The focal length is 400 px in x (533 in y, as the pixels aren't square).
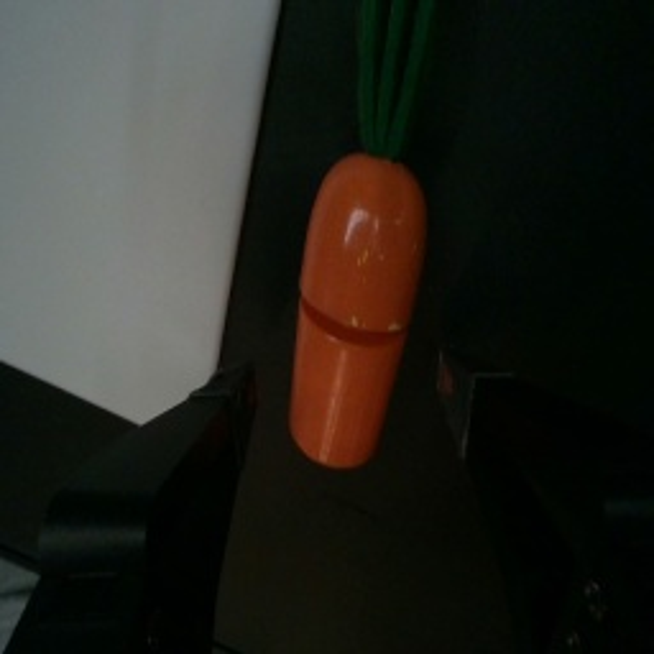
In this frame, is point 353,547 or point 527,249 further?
point 353,547

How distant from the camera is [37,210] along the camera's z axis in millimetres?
152

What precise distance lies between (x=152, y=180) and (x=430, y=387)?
0.383ft

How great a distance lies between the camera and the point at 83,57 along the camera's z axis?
132 mm

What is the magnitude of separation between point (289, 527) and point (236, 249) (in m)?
0.101

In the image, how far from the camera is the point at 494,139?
0.404 ft

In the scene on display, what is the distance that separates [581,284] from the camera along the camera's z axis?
13.2 centimetres

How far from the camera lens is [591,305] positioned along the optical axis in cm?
13.3

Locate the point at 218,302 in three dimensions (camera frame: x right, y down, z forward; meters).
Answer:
(-0.043, -0.006, 0.154)

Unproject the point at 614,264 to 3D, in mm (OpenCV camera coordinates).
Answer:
(92, -15, 128)

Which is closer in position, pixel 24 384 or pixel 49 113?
pixel 49 113

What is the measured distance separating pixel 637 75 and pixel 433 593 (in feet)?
0.547

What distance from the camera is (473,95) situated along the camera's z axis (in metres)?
0.121

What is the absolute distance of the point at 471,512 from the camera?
166 mm

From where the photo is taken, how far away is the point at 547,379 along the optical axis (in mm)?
144

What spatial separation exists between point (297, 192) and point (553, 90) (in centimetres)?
8.1
